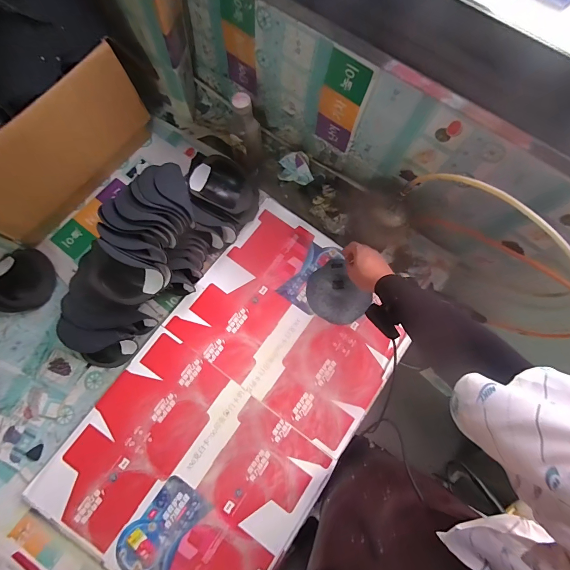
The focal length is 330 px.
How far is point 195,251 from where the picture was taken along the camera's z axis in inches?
28.57

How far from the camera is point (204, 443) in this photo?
26.28 inches

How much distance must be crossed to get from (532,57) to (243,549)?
922 mm

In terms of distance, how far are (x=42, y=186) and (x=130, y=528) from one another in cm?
70.7

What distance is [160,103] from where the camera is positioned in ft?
2.943

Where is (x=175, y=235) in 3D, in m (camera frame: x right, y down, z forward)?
(-0.214, -0.096, 0.635)

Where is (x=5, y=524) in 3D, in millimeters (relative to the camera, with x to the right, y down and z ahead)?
(-535, 458, 622)

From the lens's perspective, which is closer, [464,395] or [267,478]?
[464,395]

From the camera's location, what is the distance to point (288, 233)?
2.625 feet

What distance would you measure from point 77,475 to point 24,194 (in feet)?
1.867

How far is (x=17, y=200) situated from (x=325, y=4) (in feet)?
2.237

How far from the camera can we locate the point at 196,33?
2.543 feet

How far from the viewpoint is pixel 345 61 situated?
587 mm

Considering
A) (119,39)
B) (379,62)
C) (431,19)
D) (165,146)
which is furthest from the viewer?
(165,146)

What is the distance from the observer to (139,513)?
0.631 m

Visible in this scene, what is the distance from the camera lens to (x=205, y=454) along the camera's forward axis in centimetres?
66.2

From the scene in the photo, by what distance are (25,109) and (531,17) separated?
2.020 metres

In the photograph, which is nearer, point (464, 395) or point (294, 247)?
point (464, 395)

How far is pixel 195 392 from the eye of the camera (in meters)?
0.690

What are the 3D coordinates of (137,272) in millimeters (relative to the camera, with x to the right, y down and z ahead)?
(-270, -23, 598)

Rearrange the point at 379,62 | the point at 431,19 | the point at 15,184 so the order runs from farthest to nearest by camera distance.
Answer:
the point at 15,184 > the point at 379,62 > the point at 431,19

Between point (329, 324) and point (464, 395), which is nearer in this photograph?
point (464, 395)

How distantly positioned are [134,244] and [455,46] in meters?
0.610
